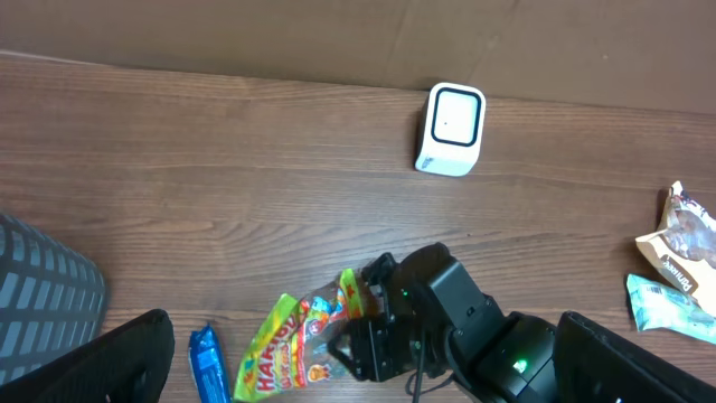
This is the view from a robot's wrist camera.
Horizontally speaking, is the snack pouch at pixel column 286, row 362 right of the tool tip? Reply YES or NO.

NO.

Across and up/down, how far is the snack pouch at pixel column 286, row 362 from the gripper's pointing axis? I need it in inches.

Left 3.6 in, then down 11.8 in.

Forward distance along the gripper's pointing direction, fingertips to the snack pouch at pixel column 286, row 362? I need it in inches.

About 9.5 in.

